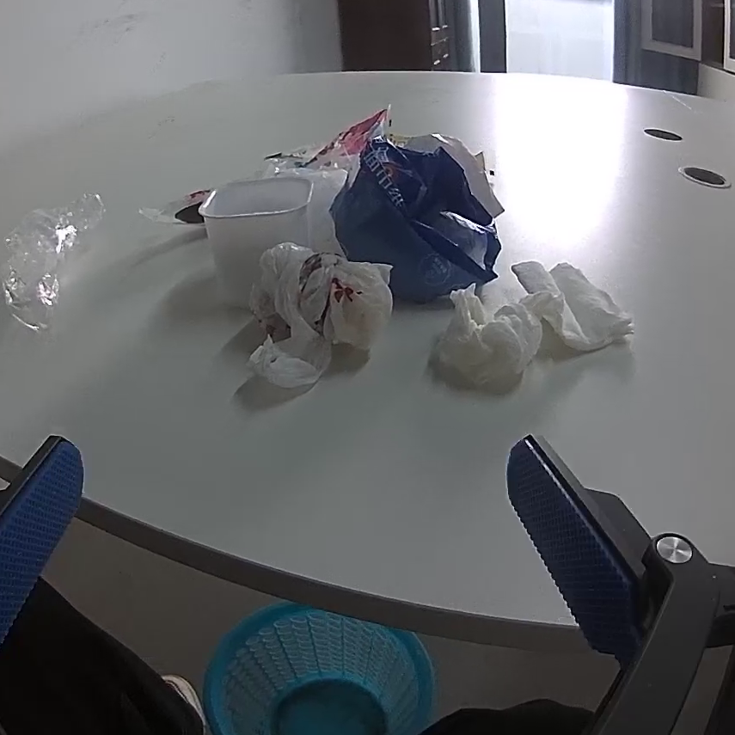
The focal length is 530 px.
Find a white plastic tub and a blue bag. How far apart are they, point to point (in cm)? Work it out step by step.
White plastic tub: pixel (248, 218), depth ≈ 27.8 cm
Blue bag: pixel (410, 211), depth ≈ 29.3 cm
Gap across the image ≈ 9.0 cm
Depth gap = 29.3 - 27.8 = 1.5 cm
Straight-line distance = √(gap across the image² + depth gap²) = √(9.0² + 1.5²) = 9.1 cm
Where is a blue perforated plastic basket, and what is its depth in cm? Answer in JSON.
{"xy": [309, 696], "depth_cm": 69.9}
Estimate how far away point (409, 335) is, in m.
0.269
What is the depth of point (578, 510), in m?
0.085
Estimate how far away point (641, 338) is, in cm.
24.3
